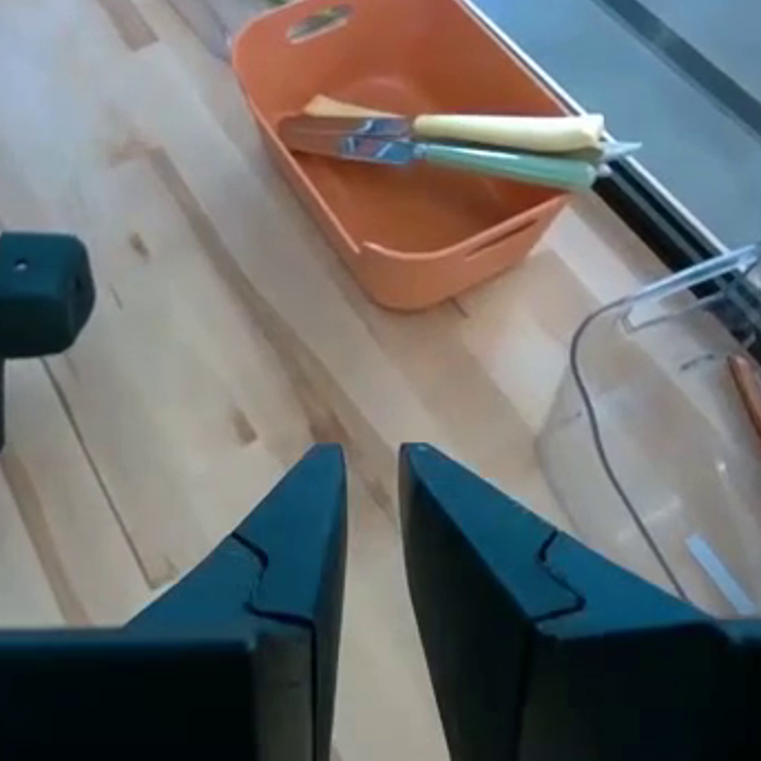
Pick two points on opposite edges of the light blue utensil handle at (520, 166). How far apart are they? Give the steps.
Actual size ≈ 10.2 cm
Opposite edges: (419, 149), (594, 179)
Apparent size = √((594 - 419)² + (179 - 149)²) = 178 px
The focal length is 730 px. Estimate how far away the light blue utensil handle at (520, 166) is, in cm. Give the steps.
Distance = focal length × actual size / apparent size = 730 × 10.2 / 178 = 41.8 cm
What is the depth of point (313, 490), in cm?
8.8
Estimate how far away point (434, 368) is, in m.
0.421
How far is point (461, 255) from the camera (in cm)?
37.0
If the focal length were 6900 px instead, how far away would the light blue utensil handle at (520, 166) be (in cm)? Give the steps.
Distance = focal length × actual size / apparent size = 6900 × 10.2 / 178 = 395.4 cm
